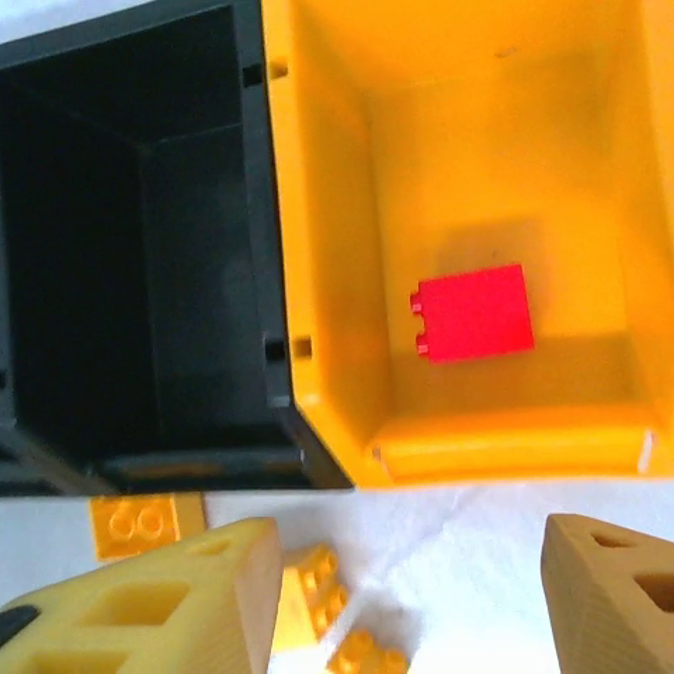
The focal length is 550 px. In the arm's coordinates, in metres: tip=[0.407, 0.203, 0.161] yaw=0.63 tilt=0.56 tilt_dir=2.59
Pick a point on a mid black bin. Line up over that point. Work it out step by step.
Mid black bin: pixel (113, 253)
Spot straight below the gripper: (475, 454)
Offset right in the picture ≈ -0.165 m
Offset up in the picture ≈ 0.084 m
Picture right, in the arm's axes = (cos(yaw), sin(yaw)) = (cos(0.63), sin(0.63)) = (0.808, 0.589)
Picture up, in the arm's axes = (-sin(yaw), cos(yaw)) = (-0.589, 0.808)
Move = offset right × picture right + offset up × picture up = -0.165 × (0.808, 0.589) + 0.084 × (-0.589, 0.808) = (-0.183, -0.029) m
Goal = tip + move = (0.407, 0.203) + (-0.183, -0.029) = (0.224, 0.174) m
Length of the move = √((-0.183)² + (-0.029)²) = 0.185 m
Already lined up (within 0.02 m)? 0.185 ≥ 0.02, so no
